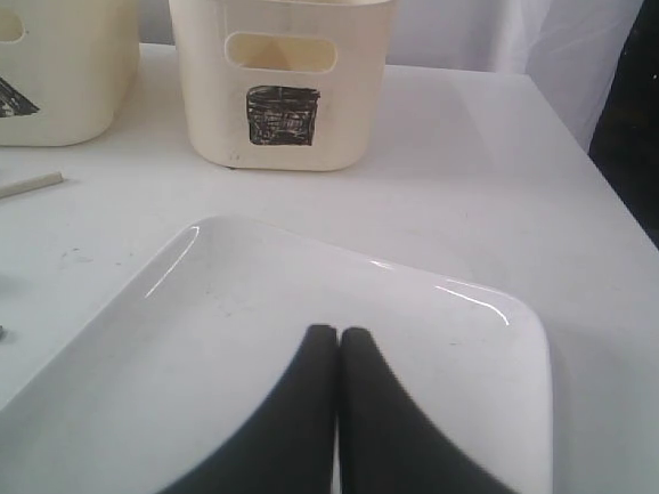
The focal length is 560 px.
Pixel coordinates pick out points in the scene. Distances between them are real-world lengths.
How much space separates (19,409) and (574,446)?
27.2cm

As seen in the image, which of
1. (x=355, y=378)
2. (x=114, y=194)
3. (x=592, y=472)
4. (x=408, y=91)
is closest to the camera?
(x=355, y=378)

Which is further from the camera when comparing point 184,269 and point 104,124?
point 104,124

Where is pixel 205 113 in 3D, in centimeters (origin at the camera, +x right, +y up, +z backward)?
(-10.0, 10.8, -45.0)

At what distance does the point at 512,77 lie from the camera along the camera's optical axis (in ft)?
2.331

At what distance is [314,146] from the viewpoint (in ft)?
1.539

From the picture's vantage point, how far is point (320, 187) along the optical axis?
480 millimetres

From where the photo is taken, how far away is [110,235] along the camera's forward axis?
1.326 ft

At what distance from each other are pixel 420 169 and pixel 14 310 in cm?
34.0

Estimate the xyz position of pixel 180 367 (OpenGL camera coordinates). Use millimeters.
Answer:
(-81, -66, -315)

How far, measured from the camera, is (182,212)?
43.3 cm

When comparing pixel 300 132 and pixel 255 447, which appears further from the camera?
pixel 300 132

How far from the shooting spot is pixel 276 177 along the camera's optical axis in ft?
1.599

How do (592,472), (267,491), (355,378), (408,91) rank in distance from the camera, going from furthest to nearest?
(408,91)
(592,472)
(355,378)
(267,491)

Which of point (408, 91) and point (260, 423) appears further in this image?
point (408, 91)

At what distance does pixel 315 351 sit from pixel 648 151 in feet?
3.812

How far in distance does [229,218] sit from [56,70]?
19.4 cm

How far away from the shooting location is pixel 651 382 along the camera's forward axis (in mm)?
334

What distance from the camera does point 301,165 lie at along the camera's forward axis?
48.5 cm

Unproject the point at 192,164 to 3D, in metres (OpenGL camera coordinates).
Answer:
(-0.120, 0.072, -0.492)

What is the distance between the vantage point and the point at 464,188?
1.617 ft

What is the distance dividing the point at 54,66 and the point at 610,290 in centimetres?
44.8

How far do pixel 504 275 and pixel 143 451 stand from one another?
0.258m
